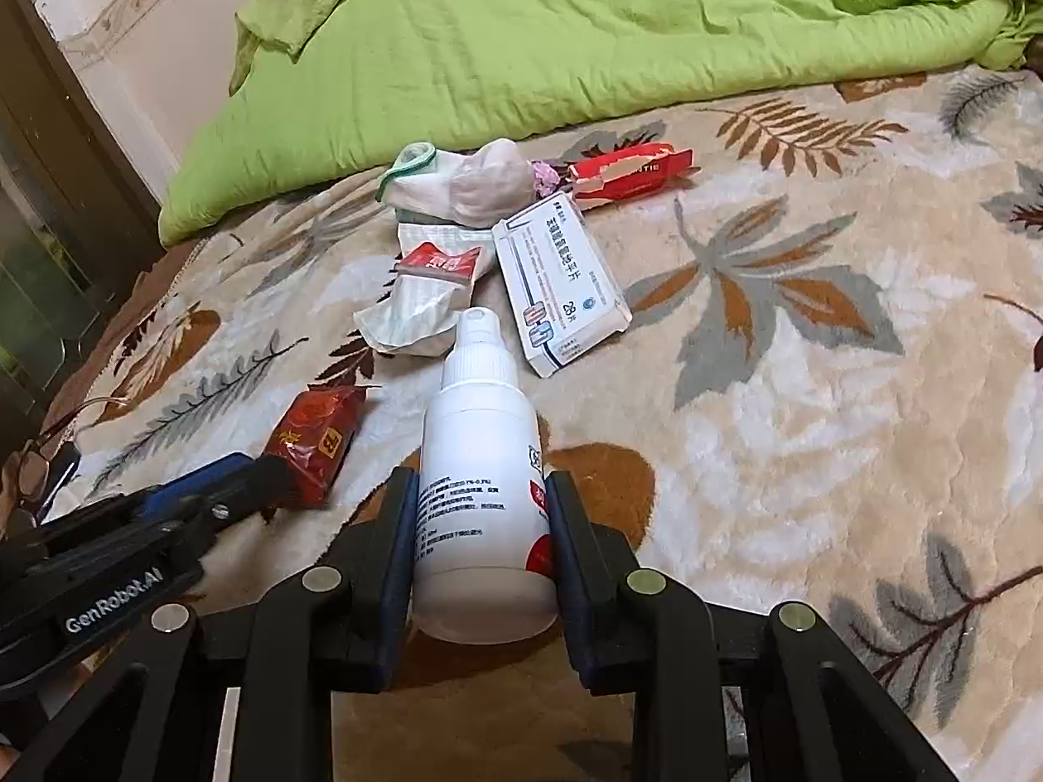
When a scanner sweeps this picture from top to bottom, does it reach the red wrapper earlier than the white spray bottle located at (479, 442)?
Answer: Yes.
If you cropped rows off the top of the photo one at a time, which of the white spray bottle located at (479, 442) or the red wrapper would disappear first?
Answer: The red wrapper.
Consider two claims. First: the white spray bottle located at (479, 442) is farther from the lens than the red wrapper. Second: the red wrapper is farther from the lens than the white spray bottle located at (479, 442). Which one is correct, the first claim or the second claim?
Answer: The second claim.
